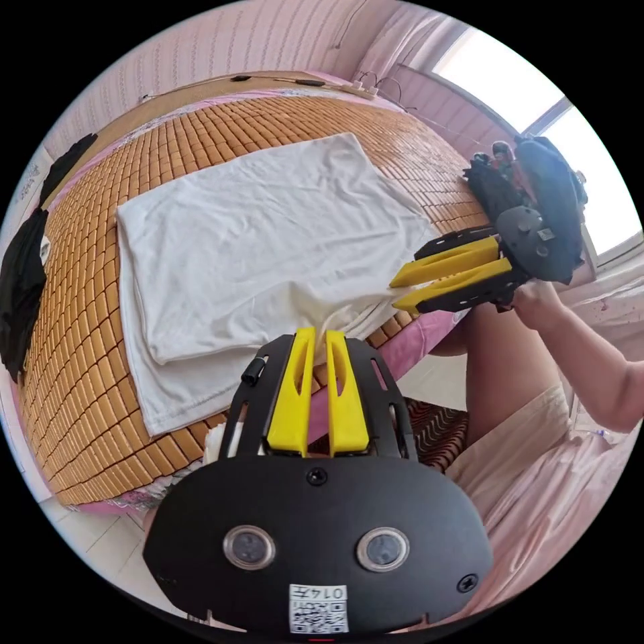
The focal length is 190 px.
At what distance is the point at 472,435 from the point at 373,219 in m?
0.384

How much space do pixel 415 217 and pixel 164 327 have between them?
381 mm

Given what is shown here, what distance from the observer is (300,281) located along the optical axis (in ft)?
0.644

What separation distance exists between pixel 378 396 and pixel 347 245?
199 millimetres

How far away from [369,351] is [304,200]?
0.229 metres

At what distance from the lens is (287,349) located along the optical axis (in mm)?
100

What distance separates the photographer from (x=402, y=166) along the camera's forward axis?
320 mm

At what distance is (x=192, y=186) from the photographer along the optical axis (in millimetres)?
182

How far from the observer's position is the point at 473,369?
0.974 feet

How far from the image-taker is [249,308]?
178 millimetres

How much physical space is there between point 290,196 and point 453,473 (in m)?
0.458

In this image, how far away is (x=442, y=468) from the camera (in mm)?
212

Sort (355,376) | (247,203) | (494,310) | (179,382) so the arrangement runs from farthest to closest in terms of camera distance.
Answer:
(494,310) > (247,203) > (179,382) > (355,376)

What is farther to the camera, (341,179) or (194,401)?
(341,179)

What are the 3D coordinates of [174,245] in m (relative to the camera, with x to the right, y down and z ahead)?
(-0.171, -0.093, 0.160)

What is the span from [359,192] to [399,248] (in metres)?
0.112

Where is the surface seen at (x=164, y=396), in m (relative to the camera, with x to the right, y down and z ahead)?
(-0.159, 0.067, 0.139)

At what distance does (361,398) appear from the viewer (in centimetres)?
7.6

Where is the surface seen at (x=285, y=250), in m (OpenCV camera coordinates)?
(-0.046, -0.088, 0.201)

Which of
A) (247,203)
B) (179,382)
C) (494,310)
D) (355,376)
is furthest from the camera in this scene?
(494,310)

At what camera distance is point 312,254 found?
20.9 centimetres
